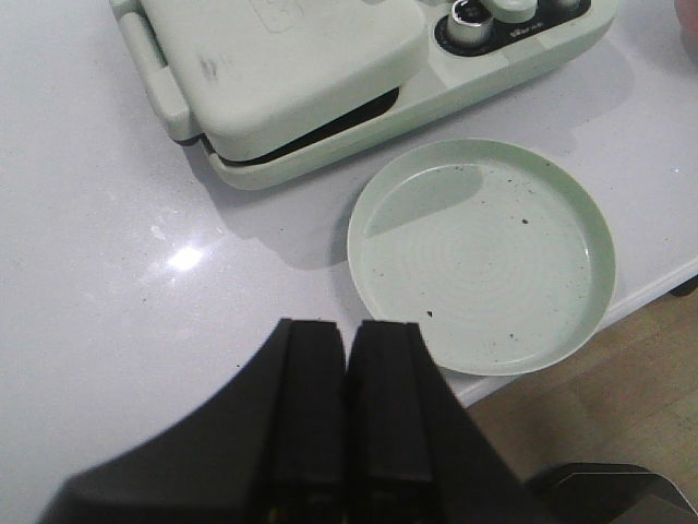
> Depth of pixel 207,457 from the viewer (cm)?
Depth: 6.9 cm.
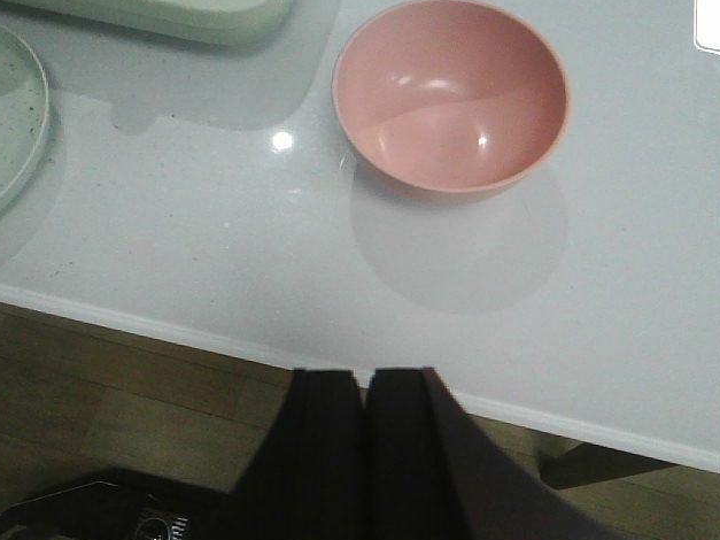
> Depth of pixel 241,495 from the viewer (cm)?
Depth: 7.4 cm.
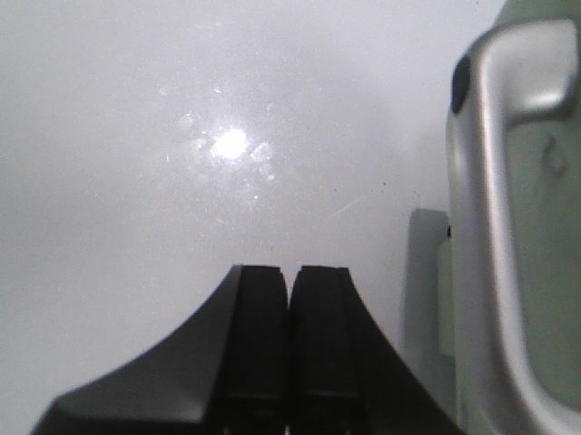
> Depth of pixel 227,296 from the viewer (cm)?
Depth: 9.8 cm.
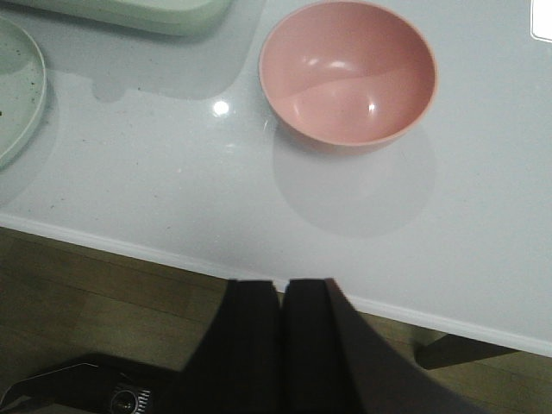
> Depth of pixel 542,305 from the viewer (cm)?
Depth: 31.3 cm.
